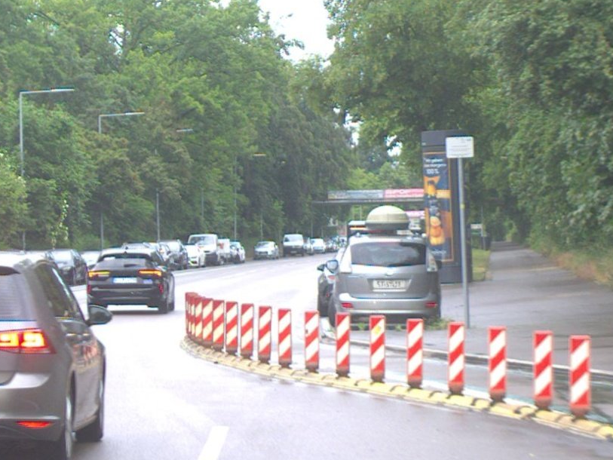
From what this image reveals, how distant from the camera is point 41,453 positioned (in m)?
15.4

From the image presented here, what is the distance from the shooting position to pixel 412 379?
2762 cm

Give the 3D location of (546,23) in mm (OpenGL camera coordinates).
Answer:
(3265, 2791, -35510)

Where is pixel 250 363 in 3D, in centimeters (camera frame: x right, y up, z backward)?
(-65, -155, -3033)

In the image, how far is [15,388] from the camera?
15.3m

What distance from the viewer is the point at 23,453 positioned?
15368 mm

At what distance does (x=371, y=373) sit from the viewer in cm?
2596

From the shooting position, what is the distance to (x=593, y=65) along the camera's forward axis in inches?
1388

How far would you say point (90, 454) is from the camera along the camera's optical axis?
18.4 meters

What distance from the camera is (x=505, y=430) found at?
21093 millimetres

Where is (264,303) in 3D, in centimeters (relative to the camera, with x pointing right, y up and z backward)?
(-49, -85, -2989)

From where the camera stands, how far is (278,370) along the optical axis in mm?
28902
